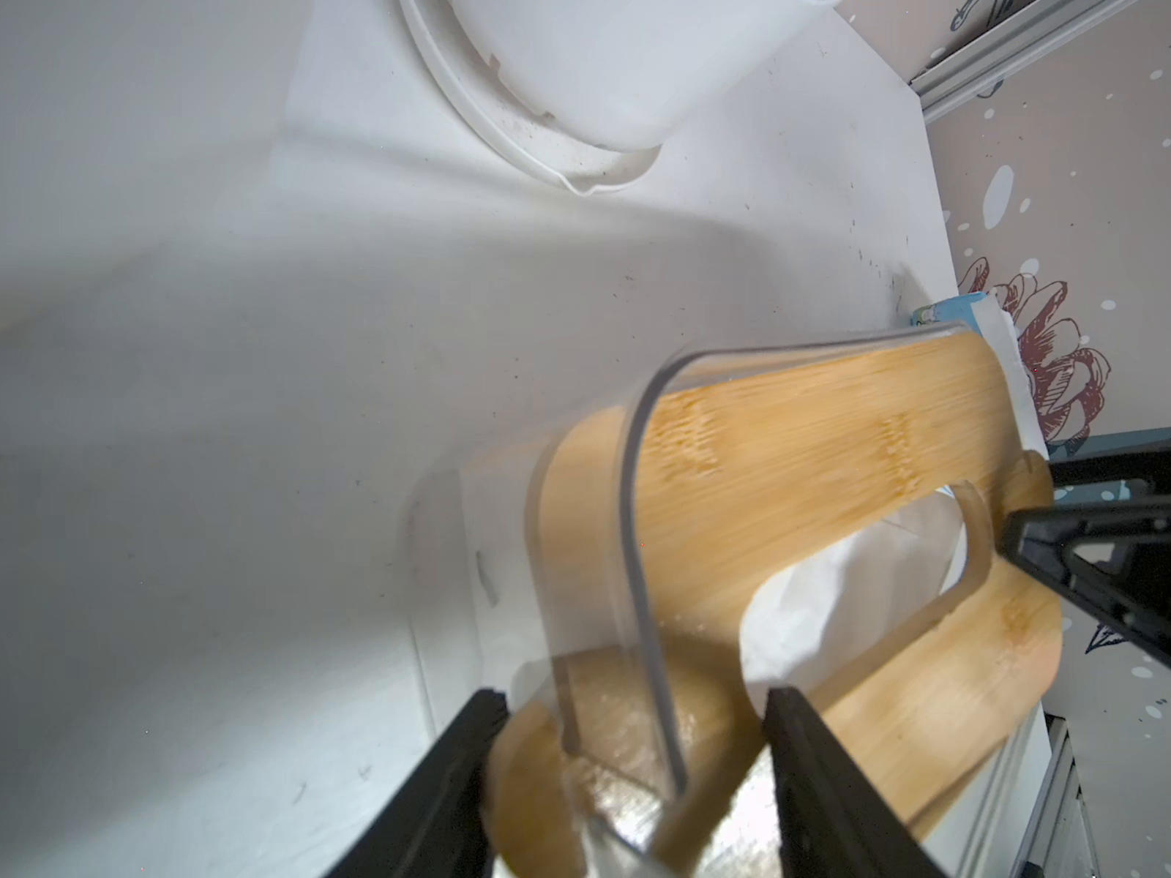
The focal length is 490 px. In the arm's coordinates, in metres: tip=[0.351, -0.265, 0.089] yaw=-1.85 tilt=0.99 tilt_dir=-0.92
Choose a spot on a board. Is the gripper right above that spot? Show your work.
Board: pixel (824, 448)
Where the gripper would land: (642, 707)
Offset right in the picture ≈ 0.033 m
Offset up in the picture ≈ 0.049 m
Picture right, in the arm's axes = (cos(yaw), sin(yaw)) = (cos(-1.85), sin(-1.85)) = (-0.276, -0.961)
Picture up, in the arm's axes = (-sin(yaw), cos(yaw)) = (0.961, -0.276)
Move = offset right × picture right + offset up × picture up = 0.033 × (-0.276, -0.961) + 0.049 × (0.961, -0.276) = (0.038, -0.045) m
New position = tip + move = (0.351, -0.265) + (0.038, -0.045) = (0.389, -0.310) m
Length of the move = √(0.038² + (-0.045)²) = 0.059 m
Lined up (within 0.02 m)? 0.059 ≥ 0.02, so no
